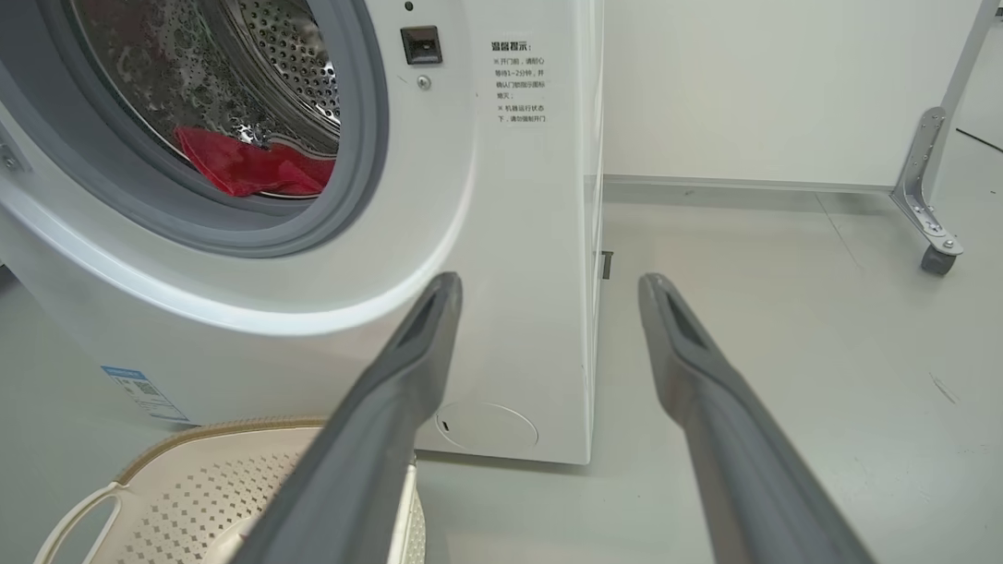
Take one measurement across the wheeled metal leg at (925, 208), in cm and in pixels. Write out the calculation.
Physical span ≈ 24.1 cm
Opposite edges: (916, 132), (933, 274)
Span in the image = √((933 − 916)² + (274 − 132)²) = 143 px
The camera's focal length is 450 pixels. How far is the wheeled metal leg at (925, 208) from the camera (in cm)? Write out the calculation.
Distance from the camera = focal length × physical span ÷ span in the image = 450 × 24.1 ÷ 143 = 75.8 cm
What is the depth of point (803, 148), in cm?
78.4
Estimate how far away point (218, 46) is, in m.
0.60
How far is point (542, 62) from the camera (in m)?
0.24
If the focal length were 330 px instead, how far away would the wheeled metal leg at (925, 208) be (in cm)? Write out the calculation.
Distance from the camera = focal length × physical span ÷ span in the image = 330 × 24.1 ÷ 143 = 55.6 cm
